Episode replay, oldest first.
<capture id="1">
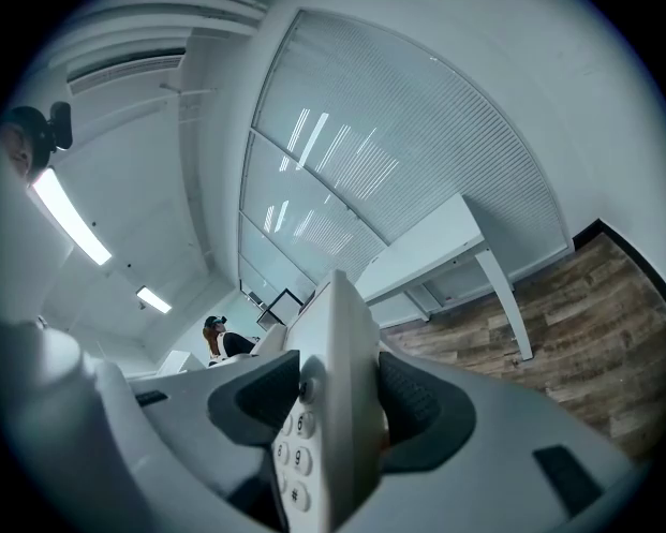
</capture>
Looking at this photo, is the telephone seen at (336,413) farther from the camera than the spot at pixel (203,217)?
No.
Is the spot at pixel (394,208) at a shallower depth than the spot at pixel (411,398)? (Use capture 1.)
No.
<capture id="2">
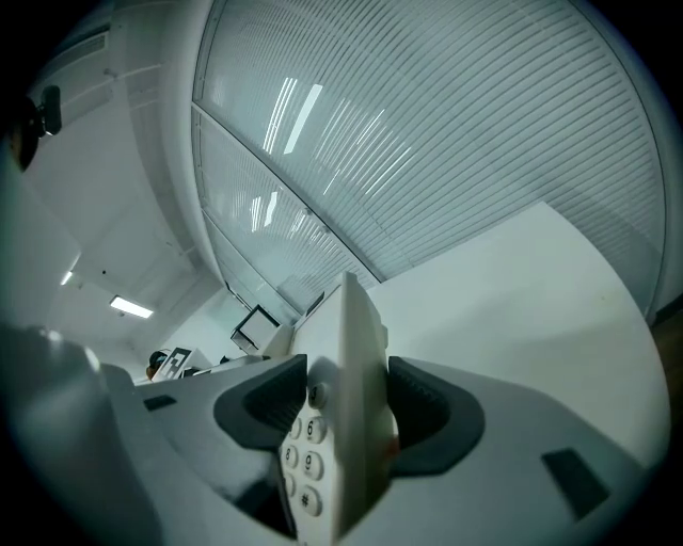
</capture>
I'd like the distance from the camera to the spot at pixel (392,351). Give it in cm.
About 31.6 centimeters.
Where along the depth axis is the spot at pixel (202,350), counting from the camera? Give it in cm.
About 299.9 centimeters.
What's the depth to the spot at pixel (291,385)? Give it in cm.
About 8.5 centimeters.
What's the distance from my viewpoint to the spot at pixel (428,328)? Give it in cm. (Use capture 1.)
About 119.6 centimeters.
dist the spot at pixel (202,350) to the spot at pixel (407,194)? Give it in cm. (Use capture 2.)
About 492.9 centimeters.
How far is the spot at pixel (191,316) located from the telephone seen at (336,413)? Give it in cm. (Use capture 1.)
About 524.3 centimeters.
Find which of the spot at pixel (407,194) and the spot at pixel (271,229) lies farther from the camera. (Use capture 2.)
The spot at pixel (271,229).
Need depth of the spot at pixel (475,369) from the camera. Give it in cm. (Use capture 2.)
About 15.8 centimeters.
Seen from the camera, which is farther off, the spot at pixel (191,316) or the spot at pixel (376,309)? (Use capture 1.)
The spot at pixel (191,316).
